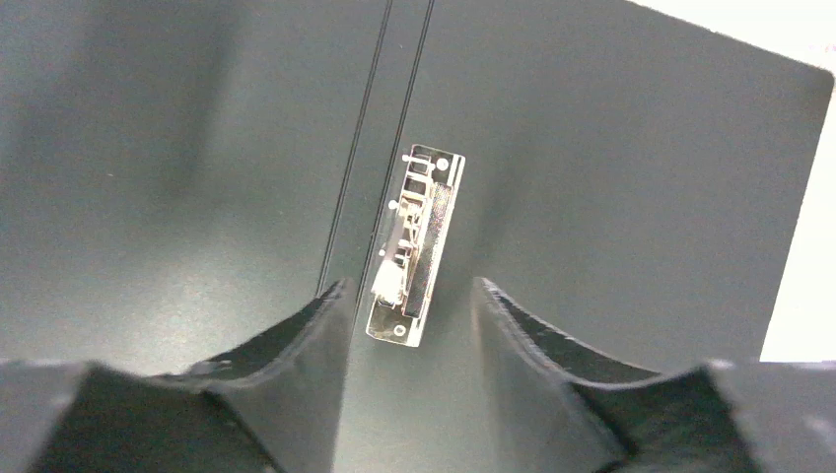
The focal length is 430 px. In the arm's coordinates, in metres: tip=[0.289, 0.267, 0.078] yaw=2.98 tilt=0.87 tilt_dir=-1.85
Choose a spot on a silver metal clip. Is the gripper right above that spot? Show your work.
Silver metal clip: at (422, 207)
Where the gripper would land: (396, 269)
Offset right in the picture ≈ 0.013 m
Offset up in the picture ≈ 0.032 m
Picture right, in the arm's axes = (cos(yaw), sin(yaw)) = (cos(2.98), sin(2.98)) = (-0.987, 0.161)
Picture up, in the arm's axes = (-sin(yaw), cos(yaw)) = (-0.161, -0.987)
Move = offset right · picture right + offset up · picture up = 0.013 · (-0.987, 0.161) + 0.032 · (-0.161, -0.987) = (-0.018, -0.029) m
Target = tip + move = (0.289, 0.267) + (-0.018, -0.029) = (0.271, 0.238) m
Distance to move = √((-0.018)² + (-0.029)²) = 0.034 m
Lined up (within 0.02 m)? 0.034 ≥ 0.02, so no
